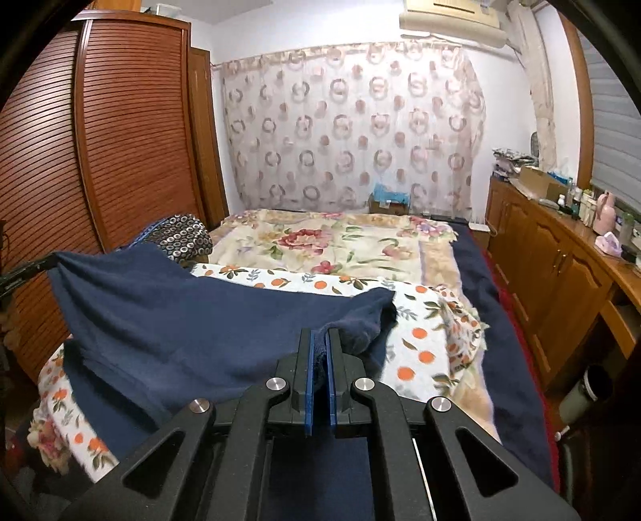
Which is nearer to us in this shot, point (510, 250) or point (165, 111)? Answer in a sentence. When point (510, 250) and point (165, 111) are compared by distance to the camera, the closer is point (165, 111).
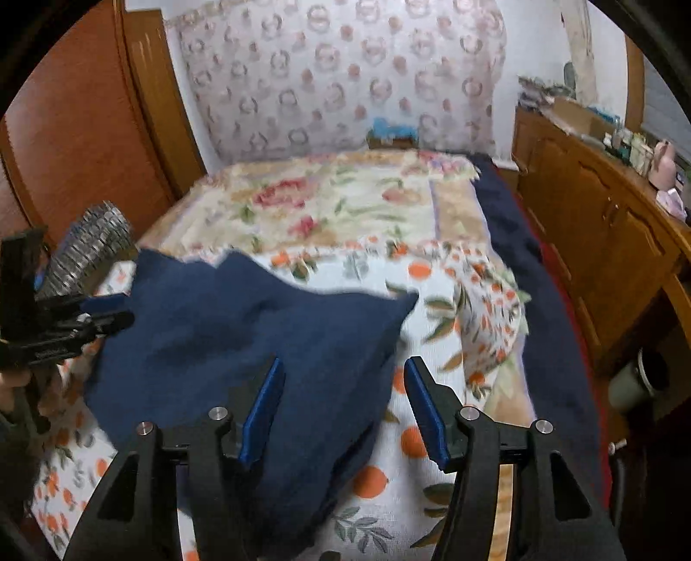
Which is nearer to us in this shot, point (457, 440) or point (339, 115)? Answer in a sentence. When point (457, 440) and point (339, 115) are compared by distance to the camera, the closer is point (457, 440).
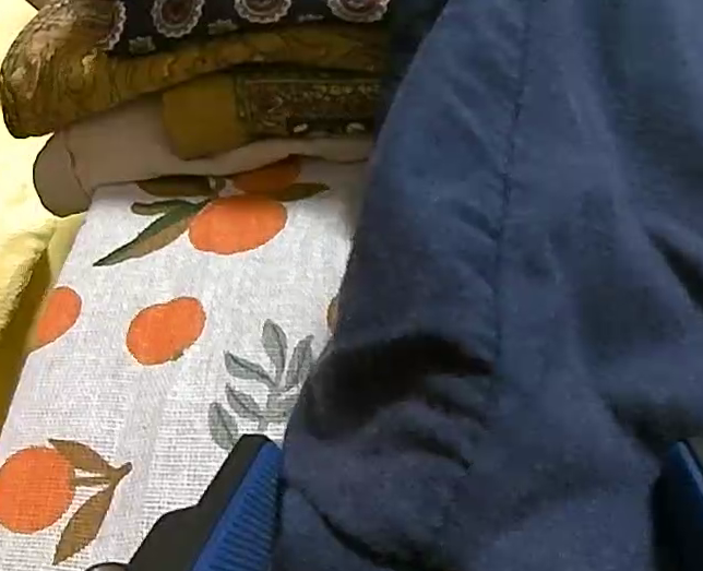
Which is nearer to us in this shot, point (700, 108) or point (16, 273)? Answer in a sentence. When point (700, 108) and point (16, 273) are compared by distance to the camera, the closer is point (700, 108).
